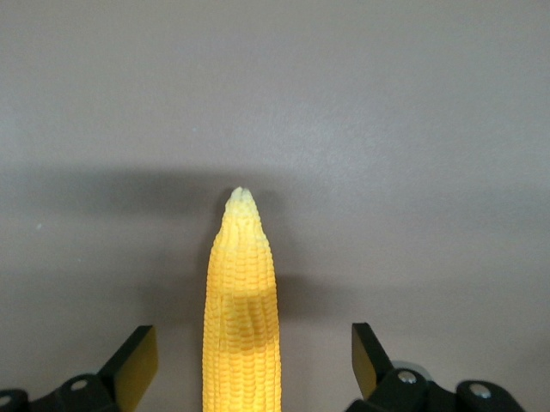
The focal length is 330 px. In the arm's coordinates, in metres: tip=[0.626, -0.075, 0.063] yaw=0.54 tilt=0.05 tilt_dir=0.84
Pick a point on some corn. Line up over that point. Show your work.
Corn: at (241, 293)
Going straight down, the gripper lands at: (255, 306)
Error right in the image ≈ -0.007 m
Error up in the image ≈ 0.009 m
Image right, in the arm's axes = (cos(yaw), sin(yaw)) = (cos(0.54), sin(0.54)) = (0.858, 0.514)
Image up, in the arm's axes = (-sin(yaw), cos(yaw)) = (-0.514, 0.858)
Move = error right · image right + error up · image up = -0.007 · (0.858, 0.514) + 0.009 · (-0.514, 0.858) = (-0.011, 0.004) m
Target = tip + move = (0.626, -0.075) + (-0.011, 0.004) = (0.615, -0.071) m
Length of the move = √((-0.011)² + 0.004²) = 0.012 m
Lined up to begin with (within 0.02 m)? 0.012 < 0.02, so yes
